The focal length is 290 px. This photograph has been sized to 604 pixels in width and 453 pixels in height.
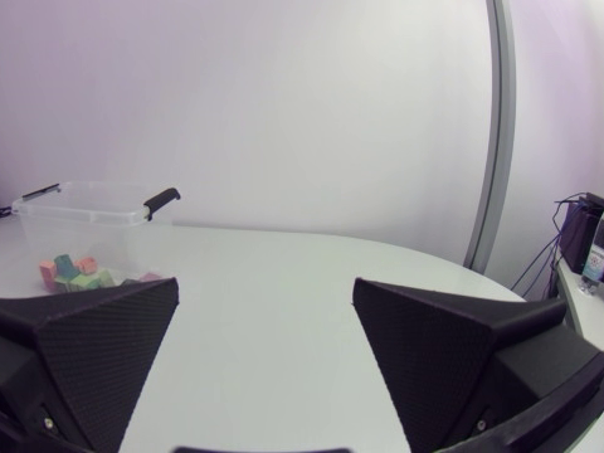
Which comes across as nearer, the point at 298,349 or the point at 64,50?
the point at 298,349

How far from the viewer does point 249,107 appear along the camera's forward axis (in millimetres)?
704

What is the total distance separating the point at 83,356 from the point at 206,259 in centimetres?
57.3

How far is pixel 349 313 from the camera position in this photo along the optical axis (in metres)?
0.468

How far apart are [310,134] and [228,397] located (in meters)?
0.652

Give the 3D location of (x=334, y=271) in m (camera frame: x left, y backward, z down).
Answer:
(-0.070, -0.610, 0.096)

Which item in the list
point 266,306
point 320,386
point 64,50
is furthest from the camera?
point 64,50

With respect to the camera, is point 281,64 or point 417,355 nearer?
point 417,355

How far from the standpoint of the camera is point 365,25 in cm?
64.8

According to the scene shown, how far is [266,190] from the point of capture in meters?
0.786

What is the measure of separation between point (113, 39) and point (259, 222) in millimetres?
723

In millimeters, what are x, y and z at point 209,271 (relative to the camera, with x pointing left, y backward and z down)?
(186, -557, 93)

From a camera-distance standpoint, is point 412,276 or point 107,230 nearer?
point 107,230

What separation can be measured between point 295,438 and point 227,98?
743 millimetres

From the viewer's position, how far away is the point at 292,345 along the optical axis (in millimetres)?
383

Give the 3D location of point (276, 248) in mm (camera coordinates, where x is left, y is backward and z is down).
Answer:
(62, -694, 54)

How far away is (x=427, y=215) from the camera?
863 mm

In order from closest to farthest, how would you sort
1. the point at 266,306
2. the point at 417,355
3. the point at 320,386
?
the point at 417,355 → the point at 320,386 → the point at 266,306

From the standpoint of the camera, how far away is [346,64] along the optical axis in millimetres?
687

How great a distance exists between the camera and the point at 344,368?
0.346m

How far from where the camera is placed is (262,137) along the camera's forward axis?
73.5 centimetres

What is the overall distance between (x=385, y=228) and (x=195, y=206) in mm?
572

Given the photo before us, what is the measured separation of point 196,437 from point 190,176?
672mm
